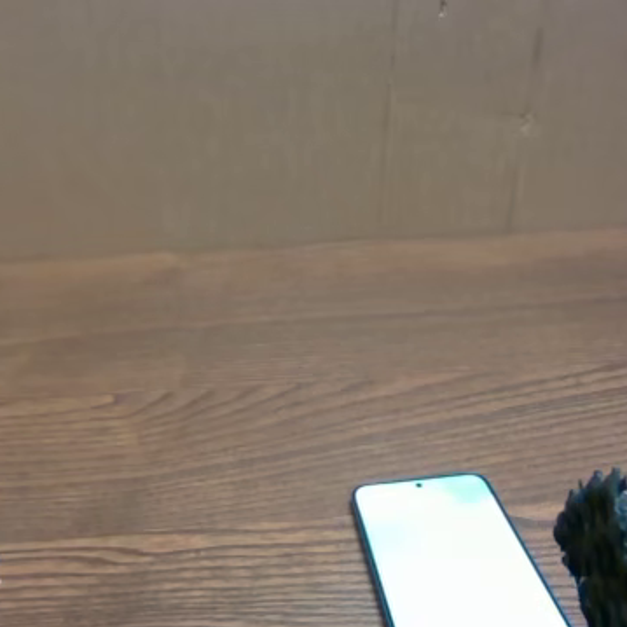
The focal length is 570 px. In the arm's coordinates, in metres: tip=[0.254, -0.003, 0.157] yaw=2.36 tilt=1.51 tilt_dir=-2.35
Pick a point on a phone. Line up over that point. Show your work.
Phone: at (453, 549)
Spot straight below the gripper: below the picture
Gap right in the picture ≈ 0.091 m
Gap up in the picture ≈ 0.117 m
Picture right, in the arm's axes = (cos(yaw), sin(yaw)) = (cos(2.36), sin(2.36)) = (-0.710, 0.704)
Picture up, in the arm's axes = (-sin(yaw), cos(yaw)) = (-0.704, -0.710)
Move = gap right × picture right + gap up × picture up = 0.091 × (-0.710, 0.704) + 0.117 × (-0.704, -0.710) = (-0.147, -0.019) m
Target = tip + move = (0.254, -0.003) + (-0.147, -0.019) = (0.107, -0.022) m
Length of the move = √((-0.147)² + (-0.019)²) = 0.148 m
Already lined up (within 0.02 m)? 0.148 ≥ 0.02, so no
